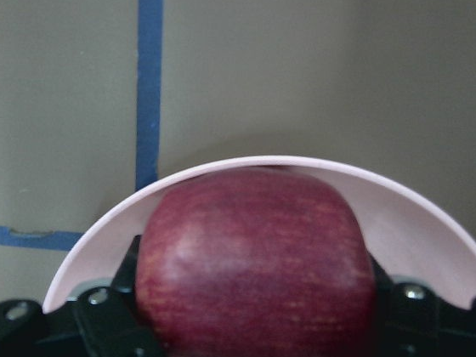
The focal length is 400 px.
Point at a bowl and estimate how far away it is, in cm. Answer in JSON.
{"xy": [413, 239], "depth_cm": 15.9}
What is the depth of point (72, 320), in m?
0.10
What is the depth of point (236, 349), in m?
0.10
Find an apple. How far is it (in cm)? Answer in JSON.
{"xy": [254, 271], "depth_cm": 9.9}
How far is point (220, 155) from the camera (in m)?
0.17
